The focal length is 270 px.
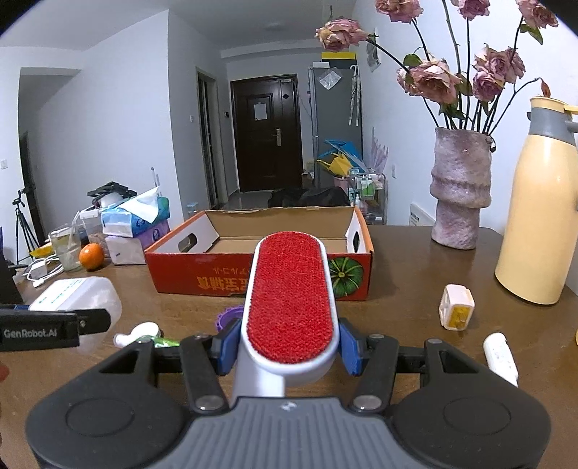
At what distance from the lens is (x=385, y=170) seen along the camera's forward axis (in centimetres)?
197.0

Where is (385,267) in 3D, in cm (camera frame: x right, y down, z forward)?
(16.3, 1.2, 44.2)

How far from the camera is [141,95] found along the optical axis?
7.221 feet

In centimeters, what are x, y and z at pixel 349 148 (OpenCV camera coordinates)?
(58.7, -109.6, 245.0)

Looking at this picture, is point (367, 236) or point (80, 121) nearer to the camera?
point (367, 236)

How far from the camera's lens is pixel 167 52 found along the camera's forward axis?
2.000m

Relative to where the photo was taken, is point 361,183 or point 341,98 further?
point 341,98

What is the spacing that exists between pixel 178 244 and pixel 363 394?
1.515 feet

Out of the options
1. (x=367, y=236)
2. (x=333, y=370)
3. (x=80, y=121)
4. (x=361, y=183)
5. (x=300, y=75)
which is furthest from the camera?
(x=300, y=75)

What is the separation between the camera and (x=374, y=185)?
6.171 feet

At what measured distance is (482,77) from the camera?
0.262 m

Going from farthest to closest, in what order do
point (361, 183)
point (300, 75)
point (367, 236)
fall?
1. point (300, 75)
2. point (361, 183)
3. point (367, 236)

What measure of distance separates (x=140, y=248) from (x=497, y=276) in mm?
685

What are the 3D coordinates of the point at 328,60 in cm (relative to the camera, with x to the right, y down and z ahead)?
(44.4, -234.2, 248.7)

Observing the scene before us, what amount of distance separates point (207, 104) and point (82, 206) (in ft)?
7.862

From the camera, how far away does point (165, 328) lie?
0.324 m

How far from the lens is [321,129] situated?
277.7 cm

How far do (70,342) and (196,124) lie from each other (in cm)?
360.8

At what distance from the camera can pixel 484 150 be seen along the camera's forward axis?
0.380 m

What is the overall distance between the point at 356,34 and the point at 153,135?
2832 mm

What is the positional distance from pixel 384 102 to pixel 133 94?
2584 mm

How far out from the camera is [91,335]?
145 millimetres

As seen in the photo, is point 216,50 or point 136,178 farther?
point 216,50
